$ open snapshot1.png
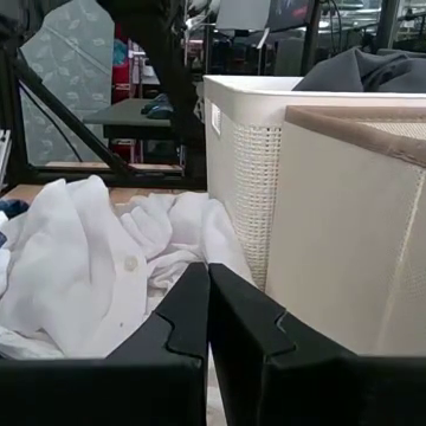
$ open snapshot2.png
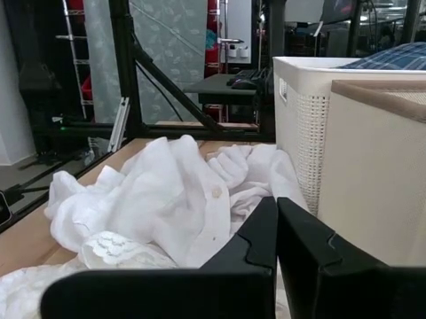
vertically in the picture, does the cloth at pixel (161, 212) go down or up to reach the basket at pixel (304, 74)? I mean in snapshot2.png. up
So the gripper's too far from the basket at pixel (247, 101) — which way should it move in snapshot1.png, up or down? up
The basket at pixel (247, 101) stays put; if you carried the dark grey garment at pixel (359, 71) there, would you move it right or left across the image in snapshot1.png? left
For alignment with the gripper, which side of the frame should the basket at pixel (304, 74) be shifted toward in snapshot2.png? left
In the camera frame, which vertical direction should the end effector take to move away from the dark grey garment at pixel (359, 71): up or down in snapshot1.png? down
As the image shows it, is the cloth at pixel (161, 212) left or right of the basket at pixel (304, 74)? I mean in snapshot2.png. left
